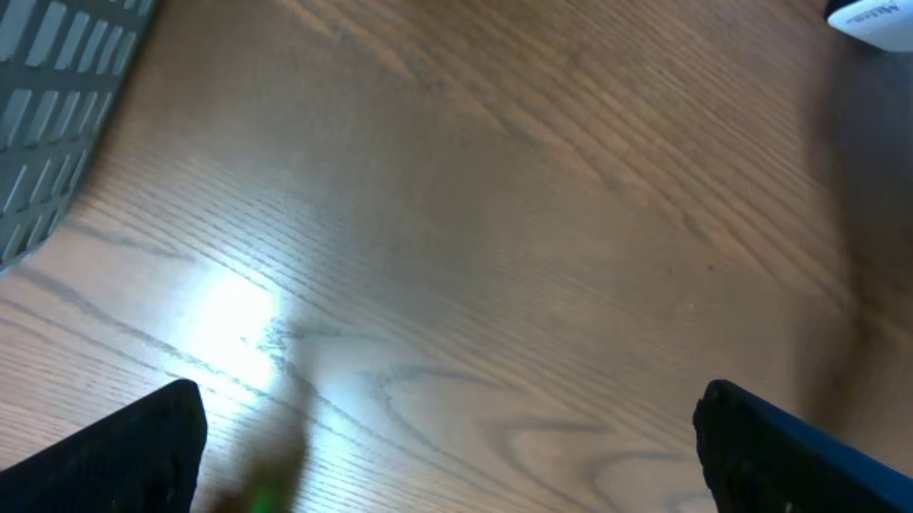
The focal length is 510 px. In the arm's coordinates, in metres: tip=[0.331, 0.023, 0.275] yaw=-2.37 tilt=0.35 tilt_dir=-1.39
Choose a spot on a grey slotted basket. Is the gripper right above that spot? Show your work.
Grey slotted basket: pixel (46, 8)
Where the gripper would land: (366, 212)
Error right in the picture ≈ -0.126 m
Error up in the picture ≈ 0.099 m
Picture right, in the arm's axes = (cos(yaw), sin(yaw)) = (cos(-2.37), sin(-2.37)) = (-0.717, -0.697)
Picture up, in the arm's axes = (-sin(yaw), cos(yaw)) = (0.697, -0.717)
Move = error right × picture right + error up × picture up = -0.126 × (-0.717, -0.697) + 0.099 × (0.697, -0.717) = (0.159, 0.017) m
Target = tip + move = (0.331, 0.023) + (0.159, 0.017) = (0.490, 0.040) m
Length of the move = √(0.159² + 0.017²) = 0.160 m
Lined up (within 0.02 m)? 0.160 ≥ 0.02, so no
